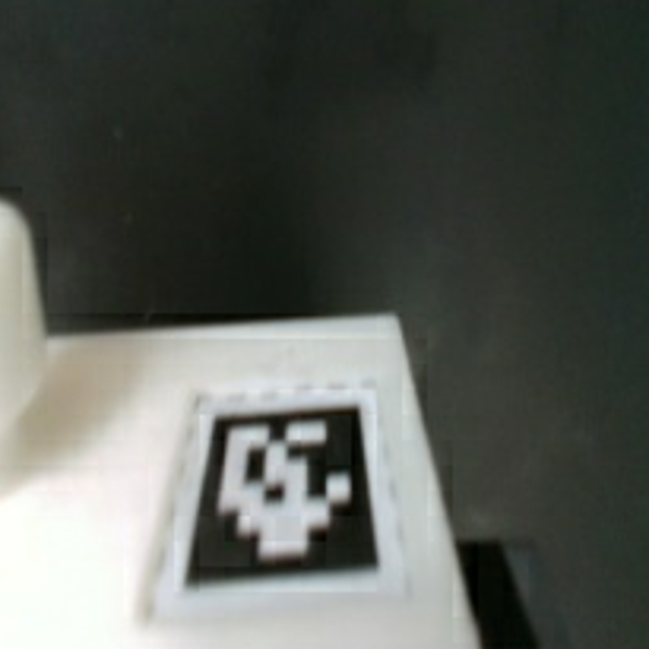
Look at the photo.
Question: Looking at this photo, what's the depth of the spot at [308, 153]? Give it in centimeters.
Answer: About 12.5 cm.

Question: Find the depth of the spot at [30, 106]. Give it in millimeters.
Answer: Approximately 120 mm.

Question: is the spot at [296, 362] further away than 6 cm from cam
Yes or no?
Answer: yes

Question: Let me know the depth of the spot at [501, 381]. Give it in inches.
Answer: The spot at [501, 381] sits about 5.6 in away.

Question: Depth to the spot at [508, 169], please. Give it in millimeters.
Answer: Its depth is about 128 mm.

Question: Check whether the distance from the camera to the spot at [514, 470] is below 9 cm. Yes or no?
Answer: no

